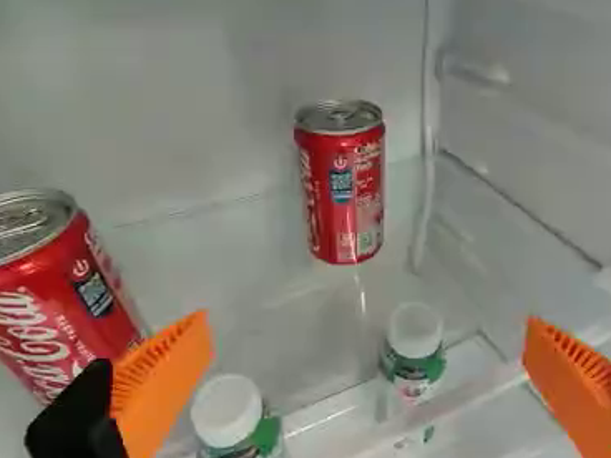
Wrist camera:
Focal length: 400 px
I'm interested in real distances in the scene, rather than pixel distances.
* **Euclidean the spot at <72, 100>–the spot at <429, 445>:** 16.5 inches.
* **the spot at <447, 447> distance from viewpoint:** 14.2 inches.
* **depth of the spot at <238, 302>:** 17.7 inches.
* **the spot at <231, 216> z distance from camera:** 15.7 inches.
